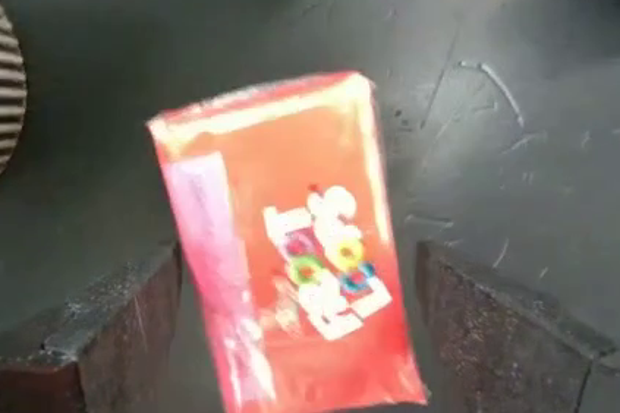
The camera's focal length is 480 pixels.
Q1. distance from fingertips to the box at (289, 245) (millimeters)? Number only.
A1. 4

